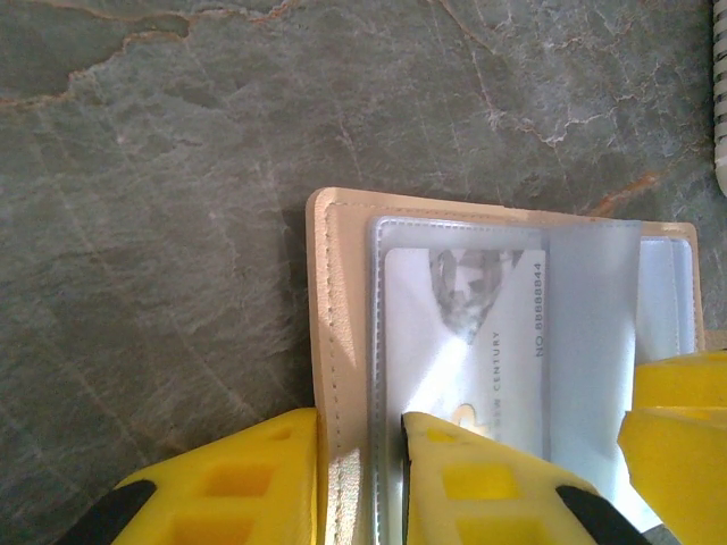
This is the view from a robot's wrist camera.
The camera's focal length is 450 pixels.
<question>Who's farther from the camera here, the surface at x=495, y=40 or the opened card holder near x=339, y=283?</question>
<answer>The surface at x=495, y=40, by depth.</answer>
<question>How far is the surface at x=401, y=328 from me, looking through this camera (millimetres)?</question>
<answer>The surface at x=401, y=328 sits about 96mm away.</answer>
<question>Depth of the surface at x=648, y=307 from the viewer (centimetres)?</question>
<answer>The depth is 14.9cm.</answer>
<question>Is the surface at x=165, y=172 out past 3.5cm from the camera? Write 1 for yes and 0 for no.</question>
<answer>1</answer>
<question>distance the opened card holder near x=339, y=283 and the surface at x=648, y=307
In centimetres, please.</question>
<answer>Close to 11.8cm.</answer>
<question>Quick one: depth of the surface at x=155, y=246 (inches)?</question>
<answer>3.2in.</answer>
